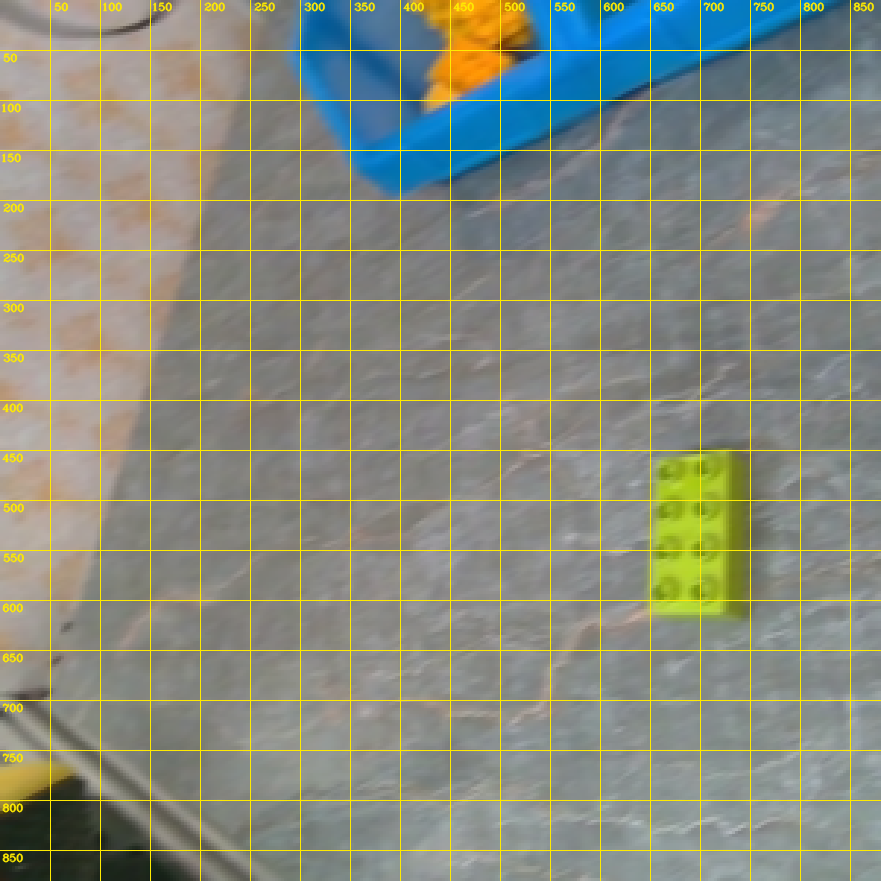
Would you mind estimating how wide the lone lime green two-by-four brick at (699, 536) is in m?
I'd estimate 0.035 meters.
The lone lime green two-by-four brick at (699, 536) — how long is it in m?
I'd guess 0.064 meters.
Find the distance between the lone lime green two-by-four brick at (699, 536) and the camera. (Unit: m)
Close to 0.312 meters.
